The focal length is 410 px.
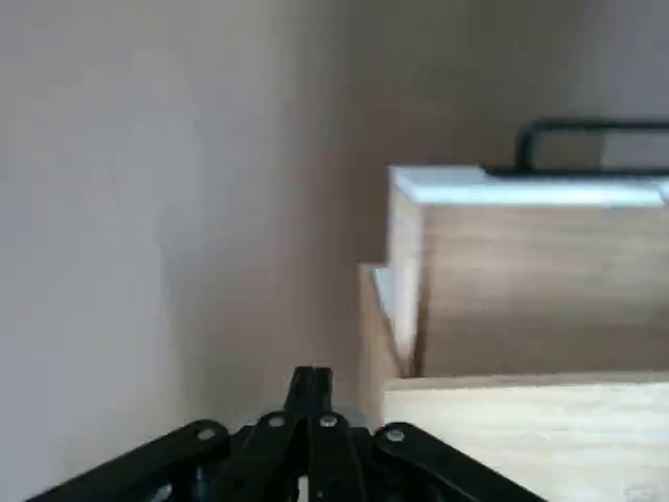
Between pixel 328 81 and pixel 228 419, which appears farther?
pixel 228 419

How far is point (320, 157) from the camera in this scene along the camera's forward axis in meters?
0.400

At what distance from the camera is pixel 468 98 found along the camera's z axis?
380 millimetres

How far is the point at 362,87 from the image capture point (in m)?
0.376

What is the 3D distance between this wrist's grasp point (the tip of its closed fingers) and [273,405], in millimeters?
390

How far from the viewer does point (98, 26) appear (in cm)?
35.5

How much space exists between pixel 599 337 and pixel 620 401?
0.100m

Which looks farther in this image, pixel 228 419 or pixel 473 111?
pixel 228 419

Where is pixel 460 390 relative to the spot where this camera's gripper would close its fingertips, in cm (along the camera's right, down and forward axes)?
(8.7, 3.4, 10.0)

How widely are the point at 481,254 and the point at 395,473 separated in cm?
22.2

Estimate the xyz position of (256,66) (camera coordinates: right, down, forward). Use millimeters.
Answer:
(-73, -174, 369)

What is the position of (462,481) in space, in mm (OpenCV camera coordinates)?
(27, 48, 85)

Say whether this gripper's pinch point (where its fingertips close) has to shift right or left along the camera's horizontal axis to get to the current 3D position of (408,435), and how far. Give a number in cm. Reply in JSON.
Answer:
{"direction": "right", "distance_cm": 2.6}

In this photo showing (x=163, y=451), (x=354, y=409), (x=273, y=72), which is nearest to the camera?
(x=163, y=451)

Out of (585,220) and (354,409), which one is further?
(354,409)

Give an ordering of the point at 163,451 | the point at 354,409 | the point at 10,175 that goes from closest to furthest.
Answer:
the point at 163,451
the point at 10,175
the point at 354,409

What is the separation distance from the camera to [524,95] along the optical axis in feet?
1.245

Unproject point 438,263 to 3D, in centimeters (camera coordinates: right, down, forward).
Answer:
(7.2, 0.4, 28.7)

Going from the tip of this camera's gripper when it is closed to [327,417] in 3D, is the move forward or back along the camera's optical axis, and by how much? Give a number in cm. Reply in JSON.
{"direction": "back", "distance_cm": 4.5}

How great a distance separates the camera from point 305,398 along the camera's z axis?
0.409 ft

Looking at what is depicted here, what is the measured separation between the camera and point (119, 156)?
0.398 m

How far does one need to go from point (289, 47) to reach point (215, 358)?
0.349 metres

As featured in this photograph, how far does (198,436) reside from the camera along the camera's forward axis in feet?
0.332

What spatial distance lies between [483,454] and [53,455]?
1.867 feet

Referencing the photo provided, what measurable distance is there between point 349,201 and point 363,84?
0.112 metres

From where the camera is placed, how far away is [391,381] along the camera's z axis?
26.5 cm

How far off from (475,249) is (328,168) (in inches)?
6.98
